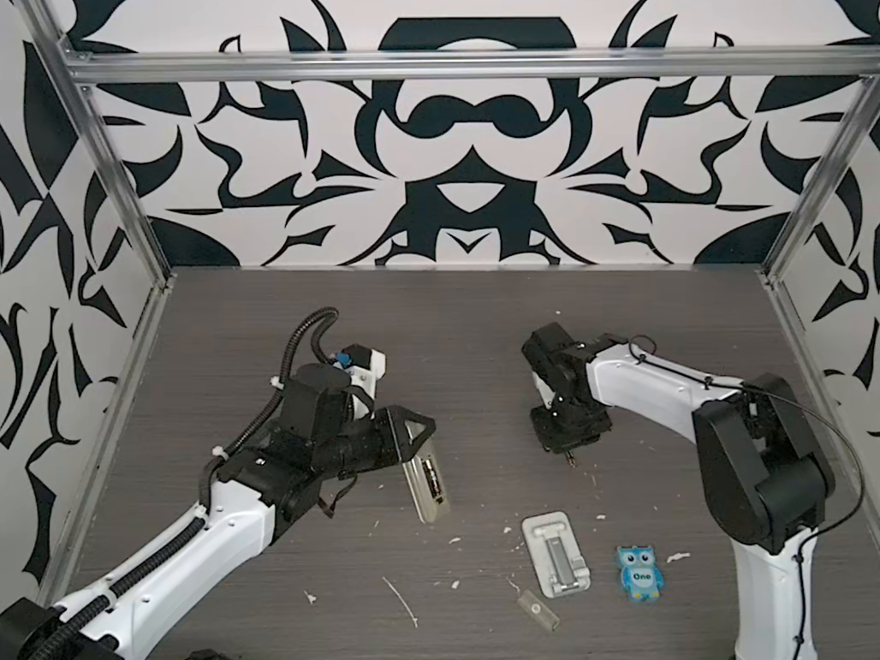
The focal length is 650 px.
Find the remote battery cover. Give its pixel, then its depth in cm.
(530, 602), 84.4 cm
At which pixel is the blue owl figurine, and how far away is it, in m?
(640, 575), 0.852 m
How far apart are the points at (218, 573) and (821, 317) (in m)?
1.075
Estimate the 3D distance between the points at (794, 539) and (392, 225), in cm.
83.9
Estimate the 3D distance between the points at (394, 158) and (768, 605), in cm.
83.6
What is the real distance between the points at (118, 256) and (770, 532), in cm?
107.7
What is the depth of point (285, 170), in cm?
111.3
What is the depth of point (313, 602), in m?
0.845
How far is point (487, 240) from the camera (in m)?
1.233
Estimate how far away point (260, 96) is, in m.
1.007
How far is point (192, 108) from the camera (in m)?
1.024
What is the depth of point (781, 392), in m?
0.570
